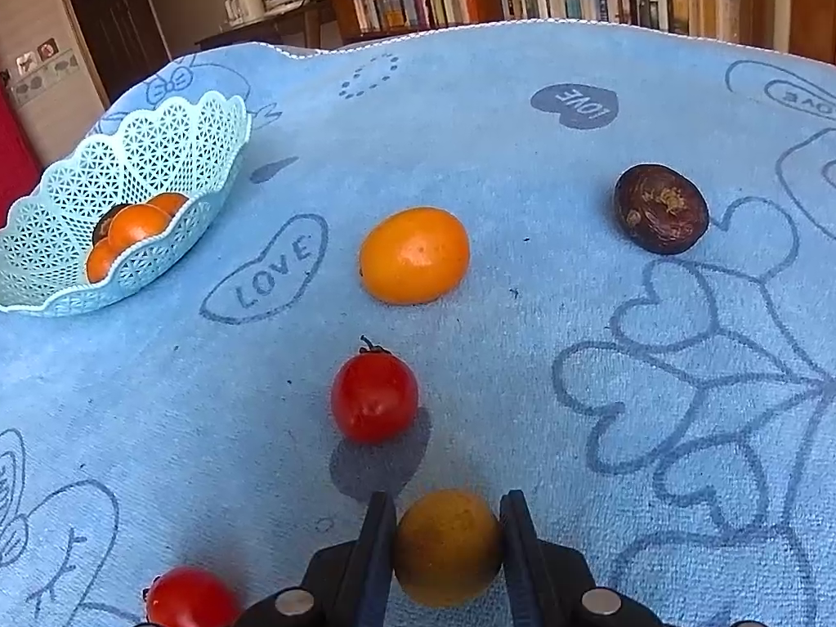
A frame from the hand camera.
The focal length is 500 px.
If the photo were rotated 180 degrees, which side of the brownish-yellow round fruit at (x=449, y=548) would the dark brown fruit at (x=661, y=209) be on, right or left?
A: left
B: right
A

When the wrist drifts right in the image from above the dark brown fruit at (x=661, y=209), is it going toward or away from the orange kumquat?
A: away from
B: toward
A

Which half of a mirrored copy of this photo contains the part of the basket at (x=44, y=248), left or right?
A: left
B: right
B

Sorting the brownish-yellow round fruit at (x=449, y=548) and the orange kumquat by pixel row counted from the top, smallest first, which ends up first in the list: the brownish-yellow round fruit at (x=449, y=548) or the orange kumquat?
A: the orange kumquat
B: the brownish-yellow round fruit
A

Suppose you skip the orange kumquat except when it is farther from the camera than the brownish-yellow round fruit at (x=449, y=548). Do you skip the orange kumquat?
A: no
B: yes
A

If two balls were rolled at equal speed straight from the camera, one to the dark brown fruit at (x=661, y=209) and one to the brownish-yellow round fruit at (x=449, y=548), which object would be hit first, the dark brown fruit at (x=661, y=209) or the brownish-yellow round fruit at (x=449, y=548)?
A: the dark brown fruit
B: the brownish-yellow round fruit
B

